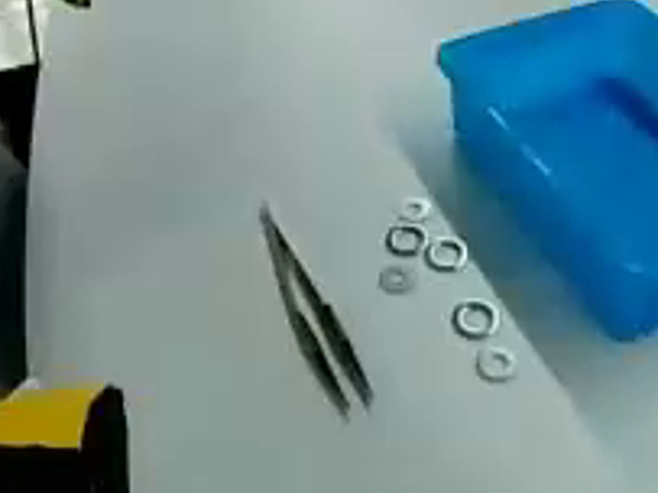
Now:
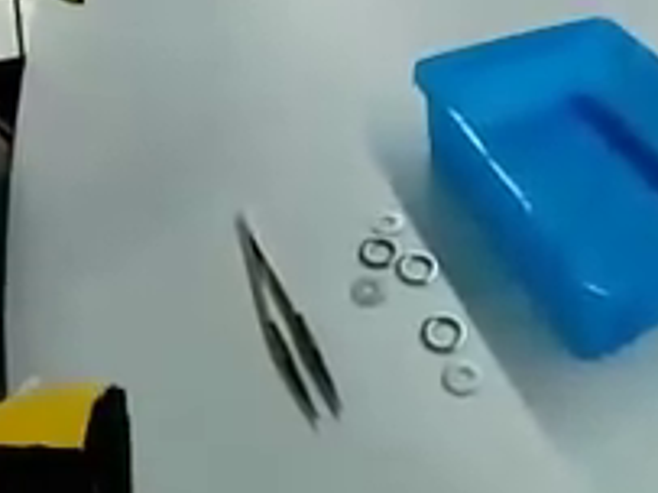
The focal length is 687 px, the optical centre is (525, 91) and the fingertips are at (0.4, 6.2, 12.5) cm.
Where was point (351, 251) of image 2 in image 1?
[378, 239]
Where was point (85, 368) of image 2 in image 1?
[91, 368]
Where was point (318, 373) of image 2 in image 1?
[348, 363]
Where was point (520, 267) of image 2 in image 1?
[551, 249]
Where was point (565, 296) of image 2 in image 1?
[598, 277]
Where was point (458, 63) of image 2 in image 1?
[482, 45]
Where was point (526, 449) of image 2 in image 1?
[559, 434]
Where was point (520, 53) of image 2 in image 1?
[544, 34]
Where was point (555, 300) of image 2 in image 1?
[588, 280]
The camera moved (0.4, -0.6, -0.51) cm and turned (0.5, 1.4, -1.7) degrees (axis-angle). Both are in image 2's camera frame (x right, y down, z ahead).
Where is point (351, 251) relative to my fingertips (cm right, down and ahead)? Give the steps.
Match in image 1: (378, 239)
Lens distortion: too large to triangulate
Estimated depth: about 30.4 cm
Right of the camera: about -8.0 cm
Down from the camera: about 7.4 cm
From the fingertips = (right, down, depth) - fingertips = (-8.0, 7.4, 30.4) - (0.4, 6.2, 12.5) = (-8.4, 1.2, 17.9) cm
Would the fingertips close on that exact spot? no
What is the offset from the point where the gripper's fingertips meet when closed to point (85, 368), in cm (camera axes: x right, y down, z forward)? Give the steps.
Match in image 1: (91, 368)
Lens distortion: too large to triangulate
Estimated depth: about 23.0 cm
Right of the camera: about -18.6 cm
Down from the camera: about 11.7 cm
From the fingertips = (right, down, depth) - fingertips = (-18.6, 11.7, 23.0) - (0.4, 6.2, 12.5) = (-19.0, 5.5, 10.5) cm
Would the fingertips close on that exact spot? no
